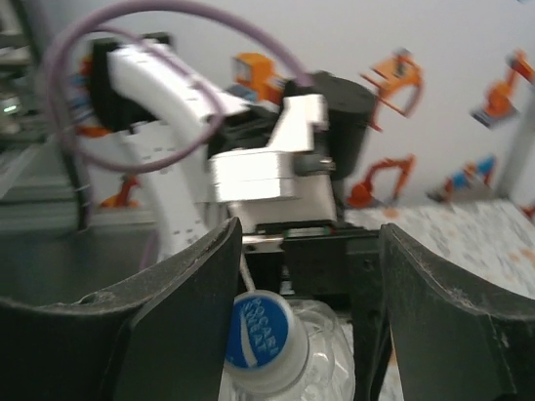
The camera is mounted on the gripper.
I need to move sideways to line up with the bottle cap at pixel (259,334), and the move is 0.016 m to the left.
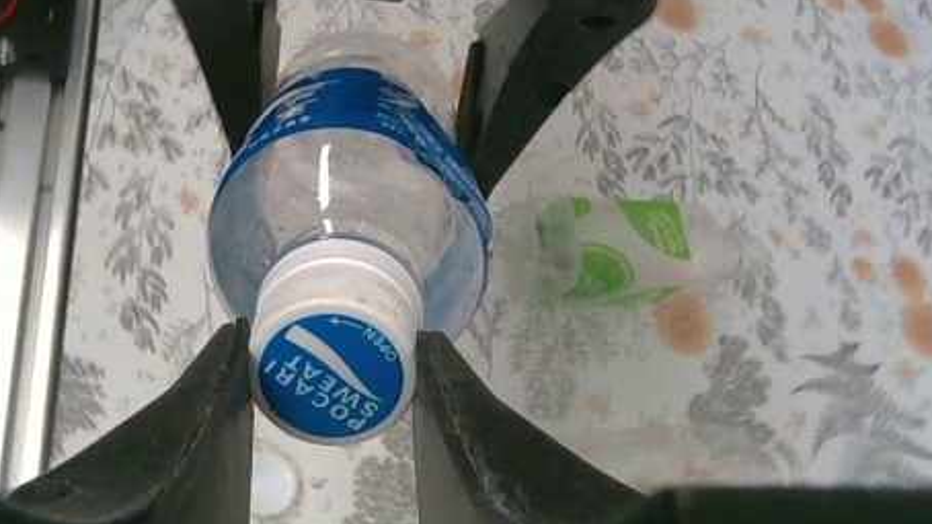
I need to move sideways to line up with the blue-label bottle at pixel (345,196), and the move is 0.001 m to the right.
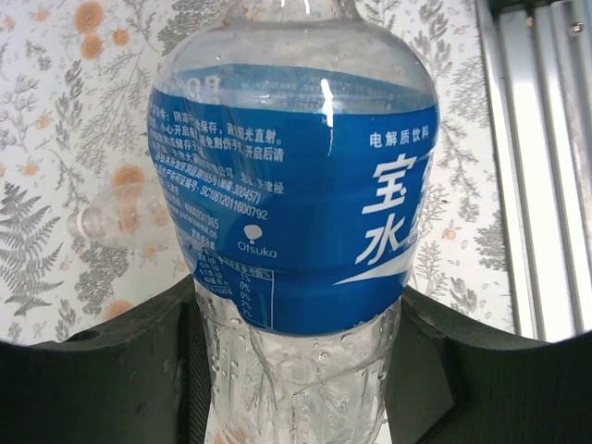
I need to move sideways to line up with the aluminium rail at pixel (536,166), and the move is 0.215 m to the right.
